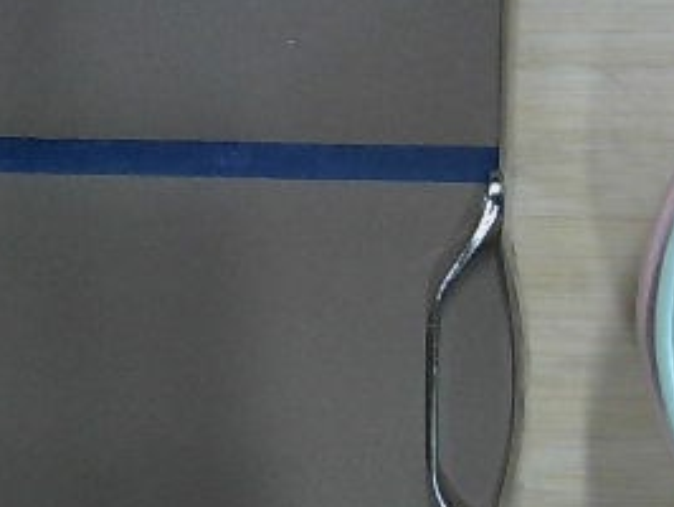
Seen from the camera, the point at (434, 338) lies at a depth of 32.4 cm.
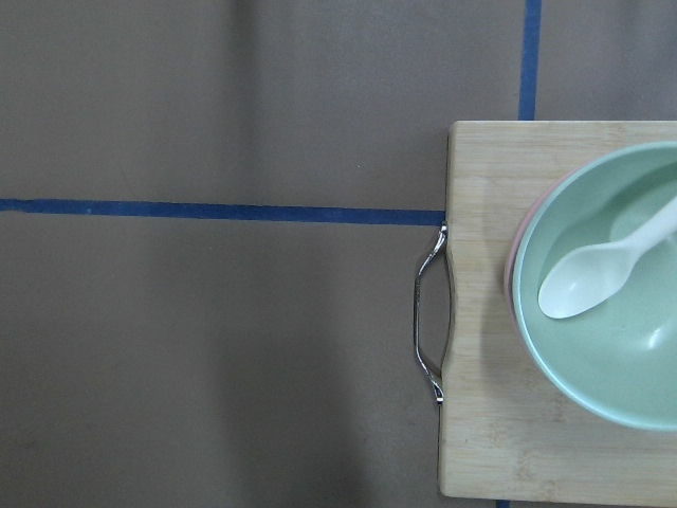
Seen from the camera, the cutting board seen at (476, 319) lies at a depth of 30.8 cm.
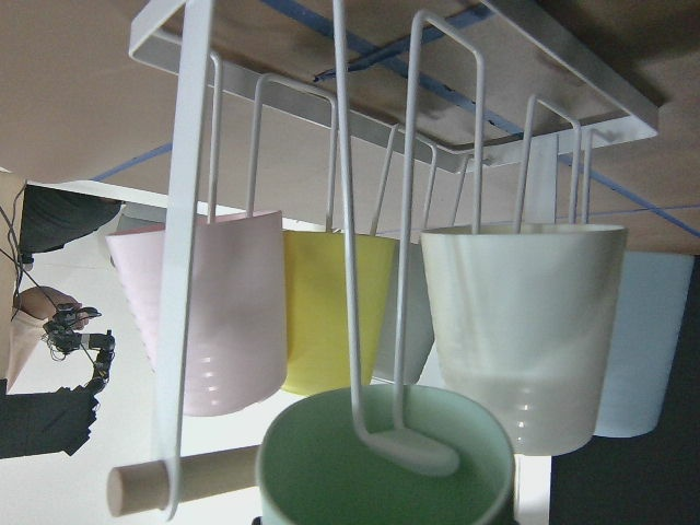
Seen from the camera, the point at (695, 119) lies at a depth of 27.7 cm.
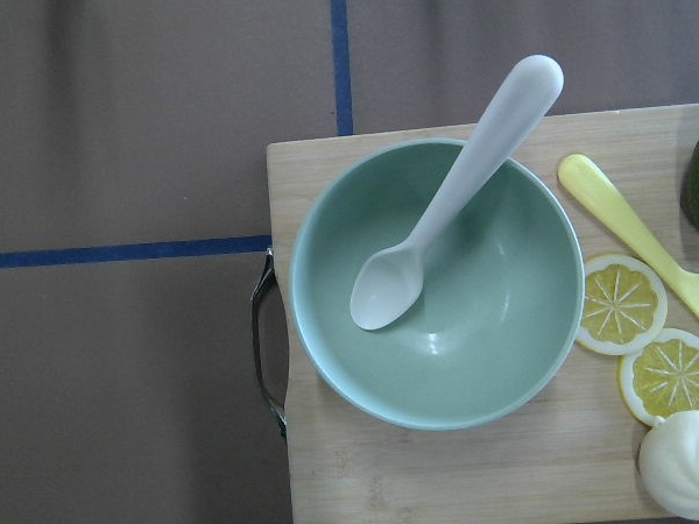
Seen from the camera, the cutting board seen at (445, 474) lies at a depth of 32.0 cm.
